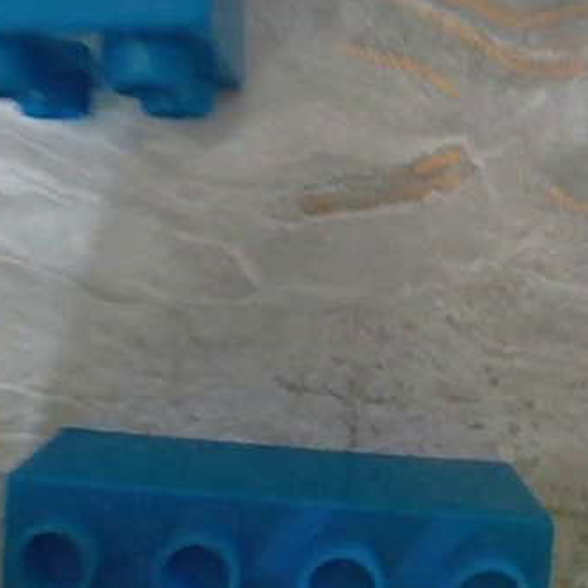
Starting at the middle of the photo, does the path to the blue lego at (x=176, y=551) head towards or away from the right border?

away from

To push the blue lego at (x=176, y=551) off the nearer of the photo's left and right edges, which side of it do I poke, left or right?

right

